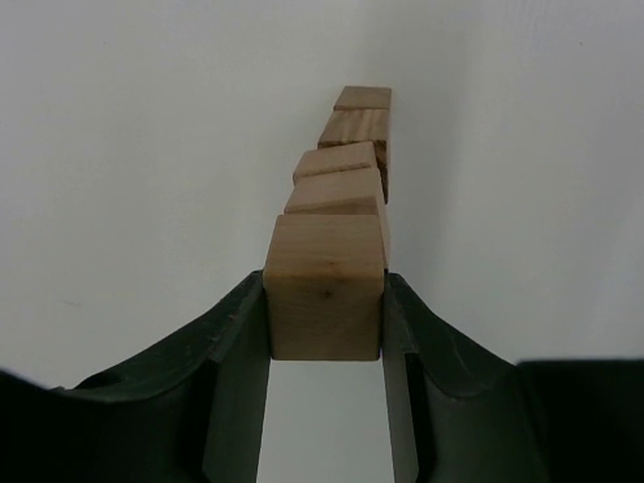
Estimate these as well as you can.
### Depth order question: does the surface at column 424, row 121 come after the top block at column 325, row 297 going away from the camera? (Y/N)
Y

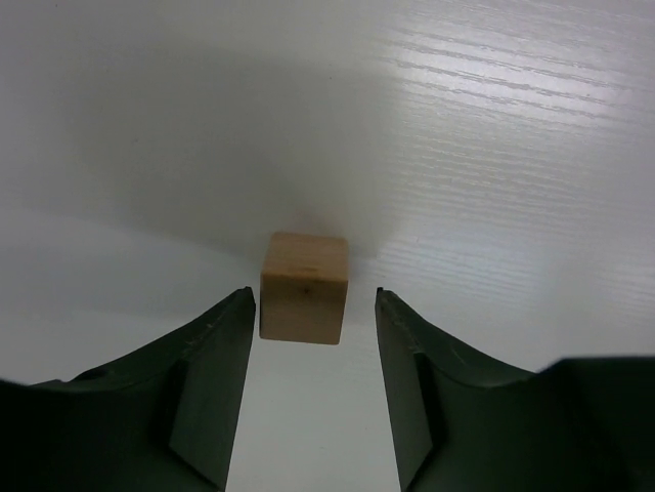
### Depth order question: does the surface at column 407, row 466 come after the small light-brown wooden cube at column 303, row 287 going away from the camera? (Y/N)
N

